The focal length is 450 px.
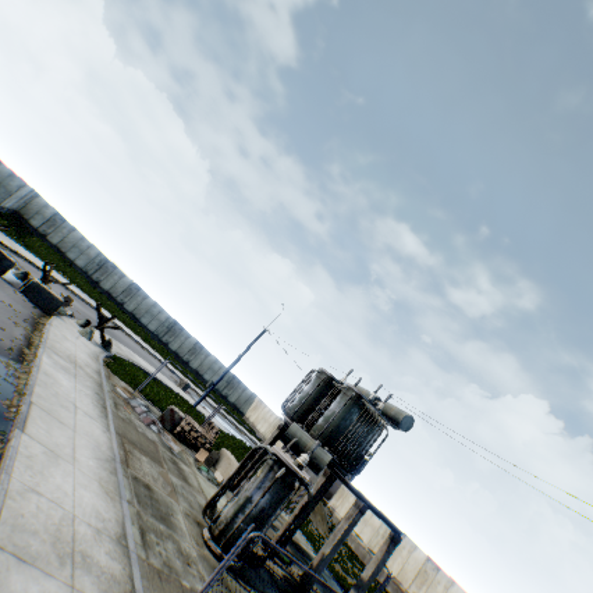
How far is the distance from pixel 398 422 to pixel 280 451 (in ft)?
25.9

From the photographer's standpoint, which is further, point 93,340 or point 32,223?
point 32,223

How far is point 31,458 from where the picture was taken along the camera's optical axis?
9.17m

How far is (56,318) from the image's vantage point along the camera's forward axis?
21952 mm

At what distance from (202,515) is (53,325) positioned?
1171cm

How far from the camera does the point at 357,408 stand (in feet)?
62.9

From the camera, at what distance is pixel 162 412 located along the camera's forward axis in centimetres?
2189

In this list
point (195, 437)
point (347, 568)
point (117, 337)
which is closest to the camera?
point (195, 437)

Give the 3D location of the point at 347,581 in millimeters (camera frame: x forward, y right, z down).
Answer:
(24306, 2737, 14726)

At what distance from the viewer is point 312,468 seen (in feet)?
51.2

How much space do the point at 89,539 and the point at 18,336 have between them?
9.83 meters

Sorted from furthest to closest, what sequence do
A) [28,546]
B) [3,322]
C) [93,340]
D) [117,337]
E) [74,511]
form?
[117,337]
[93,340]
[3,322]
[74,511]
[28,546]

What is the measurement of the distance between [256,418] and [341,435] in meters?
42.1

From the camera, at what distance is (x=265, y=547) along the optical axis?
16.6 m

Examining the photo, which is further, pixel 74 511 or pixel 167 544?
pixel 167 544

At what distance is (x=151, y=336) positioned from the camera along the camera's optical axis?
183ft

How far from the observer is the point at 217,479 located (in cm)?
1960

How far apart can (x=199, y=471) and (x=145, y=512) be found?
7.89 metres

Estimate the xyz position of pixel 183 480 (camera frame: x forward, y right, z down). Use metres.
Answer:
(15.94, -3.81, 6.22)

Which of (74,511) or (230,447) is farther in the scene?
(230,447)

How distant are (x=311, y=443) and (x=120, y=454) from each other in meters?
6.08

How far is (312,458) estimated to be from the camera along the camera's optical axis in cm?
1557

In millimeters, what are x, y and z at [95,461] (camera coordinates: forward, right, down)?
(11472, -4859, 3970)
